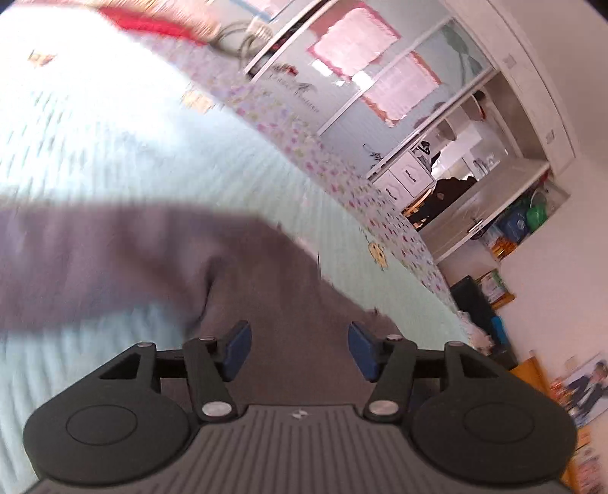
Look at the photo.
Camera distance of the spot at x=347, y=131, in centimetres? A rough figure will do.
208 cm
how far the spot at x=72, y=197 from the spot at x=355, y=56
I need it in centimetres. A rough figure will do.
220 cm
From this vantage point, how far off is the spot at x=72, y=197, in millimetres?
194 mm
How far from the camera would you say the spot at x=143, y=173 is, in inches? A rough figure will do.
11 in
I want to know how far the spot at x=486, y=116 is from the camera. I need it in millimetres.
2147 mm
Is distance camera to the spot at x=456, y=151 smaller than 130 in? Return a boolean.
true
